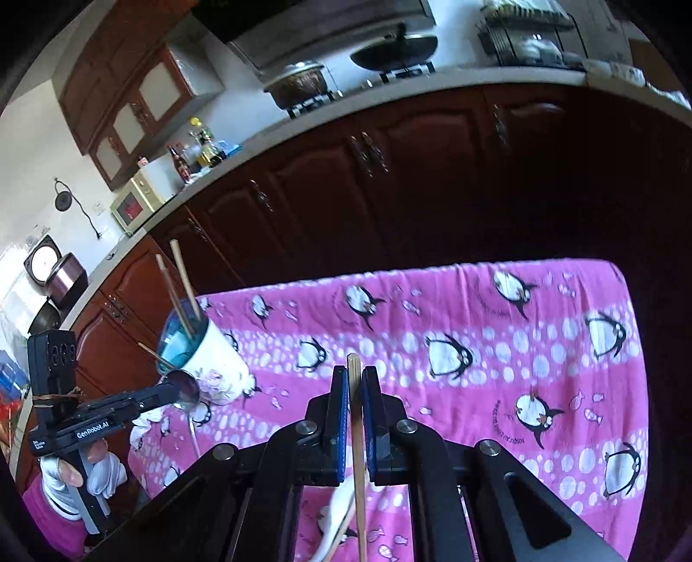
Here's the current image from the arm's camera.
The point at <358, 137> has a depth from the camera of 27.2 inches.
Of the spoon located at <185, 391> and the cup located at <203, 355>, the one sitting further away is the cup.
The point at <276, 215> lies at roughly 37.6 inches from the camera.
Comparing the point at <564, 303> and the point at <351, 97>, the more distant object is the point at <351, 97>.
